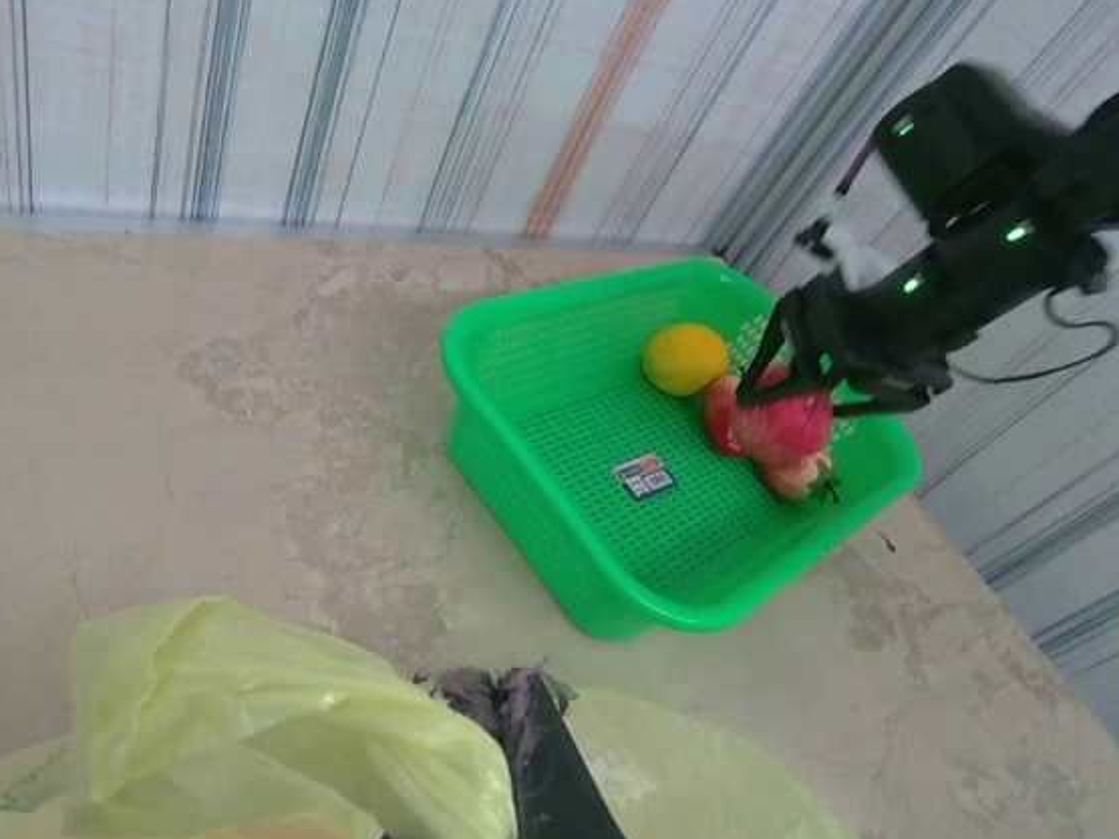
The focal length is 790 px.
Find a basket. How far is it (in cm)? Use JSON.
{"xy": [560, 411], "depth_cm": 65.1}
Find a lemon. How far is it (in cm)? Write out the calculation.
Location: (685, 357)
Edge pixels: (649, 379), (719, 336)
Size in pixels = sqrt((719 - 649)^2 + (379 - 336)^2) = 82 px
Physical size: about 7.5 cm
Distance from the camera = focal length * physical size / size in pixels = 790 * 7.5 / 82 = 72.3 cm
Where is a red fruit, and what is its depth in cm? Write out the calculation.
Location: (717, 427)
Edge pixels: (720, 379), (724, 453)
Size in pixels = sqrt((724 - 720)^2 + (453 - 379)^2) = 74 px
Physical size: about 6.6 cm
Distance from the camera = focal length * physical size / size in pixels = 790 * 6.6 / 74 = 70.5 cm
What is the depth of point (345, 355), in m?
0.600
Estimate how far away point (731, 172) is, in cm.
90.6
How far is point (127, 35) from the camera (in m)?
0.531
